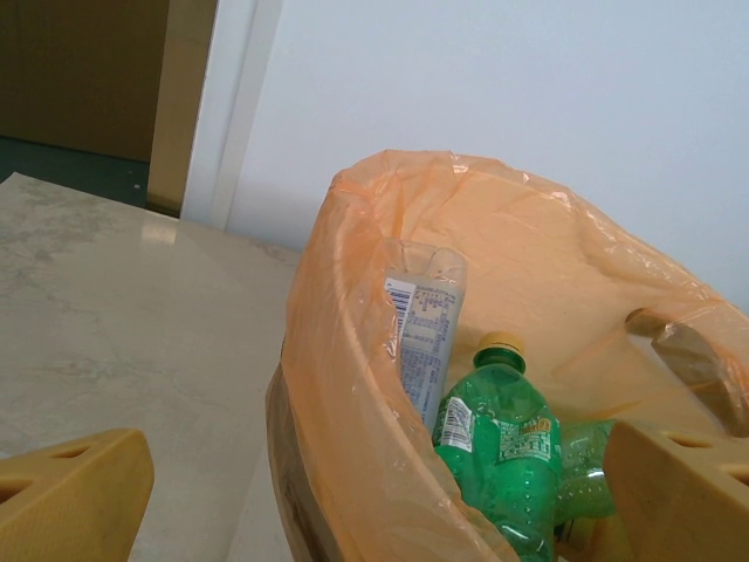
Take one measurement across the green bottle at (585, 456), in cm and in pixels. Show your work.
Real span ≈ 5.2 cm
Edges: (585, 423), (585, 516)
Span in the image = 516 − 423 = 93 px
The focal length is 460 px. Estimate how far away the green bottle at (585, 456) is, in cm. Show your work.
Distance = focal length × real span ÷ span in the image = 460 × 5.2 ÷ 93 = 25.7 cm
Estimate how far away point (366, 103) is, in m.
0.554
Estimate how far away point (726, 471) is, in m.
0.068
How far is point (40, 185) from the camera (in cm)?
55.1
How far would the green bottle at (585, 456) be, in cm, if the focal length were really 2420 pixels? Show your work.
Distance = focal length × real span ÷ span in the image = 2420 × 5.2 ÷ 93 = 135.3 cm
